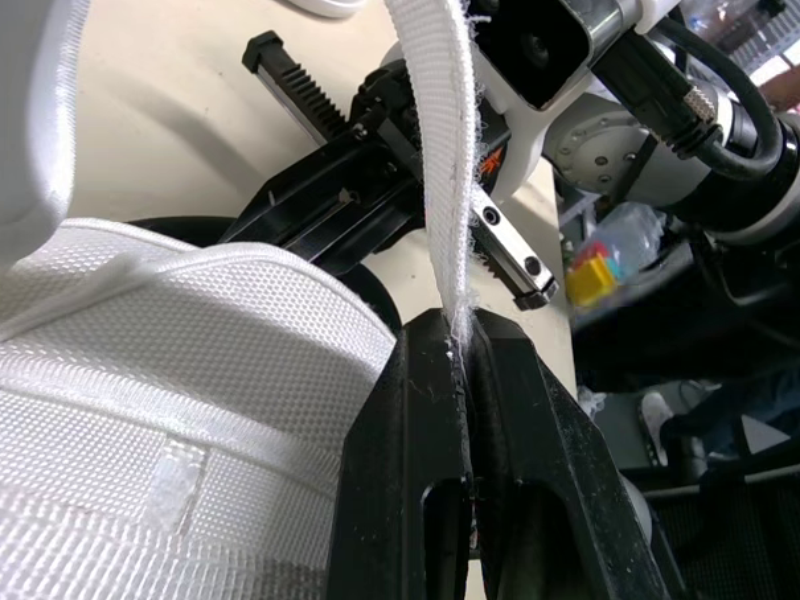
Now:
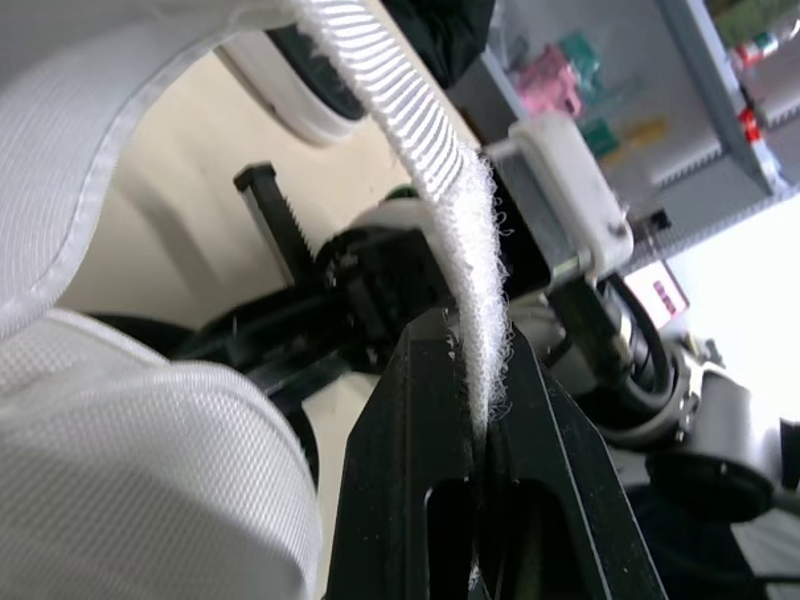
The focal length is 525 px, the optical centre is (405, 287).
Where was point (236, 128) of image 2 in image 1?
[242, 22]
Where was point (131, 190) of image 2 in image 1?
[153, 109]
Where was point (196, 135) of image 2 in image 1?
[202, 38]
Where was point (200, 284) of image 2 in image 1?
[244, 182]
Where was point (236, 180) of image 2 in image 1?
[244, 61]
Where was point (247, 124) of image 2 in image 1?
[253, 15]
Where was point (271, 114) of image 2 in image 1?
out of view
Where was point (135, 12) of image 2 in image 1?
out of view
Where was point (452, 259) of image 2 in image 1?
moved
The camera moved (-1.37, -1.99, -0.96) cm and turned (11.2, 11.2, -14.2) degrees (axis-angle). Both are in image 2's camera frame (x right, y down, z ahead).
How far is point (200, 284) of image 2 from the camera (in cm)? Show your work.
Same point in image 1: (244, 182)
Lens distortion: small
Without the rotation = (244, 182) rotated by (-11.2, -11.2, 14.2) degrees = (151, 230)
Shift in y = 230 - 284 = -54 px
Pixels from centre = 230 - 287 = -57 px
Depth = (focal length * move down - pixels from centre * move ahead) / shift = (525 * (-1.99) - (-57) * (-0.96)) / (-54) = (-1044.75 - 54.72) / (-54) = -1099.47 / (-54) = 20.4 cm
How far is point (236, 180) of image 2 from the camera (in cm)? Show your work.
Same point in image 1: (244, 61)
Lens distortion: small
Without the rotation = (244, 61) rotated by (-11.2, -11.2, 14.2) degrees = (190, 118)
Shift in y = 118 - 180 = -62 px
Pixels from centre = 118 - 287 = -169 px
Depth = (focal length * move down - pixels from centre * move ahead) / shift = (525 * (-1.99) - (-169) * (-0.96)) / (-62) = (-1044.75 - 162.24) / (-62) = -1206.99 / (-62) = 19.5 cm
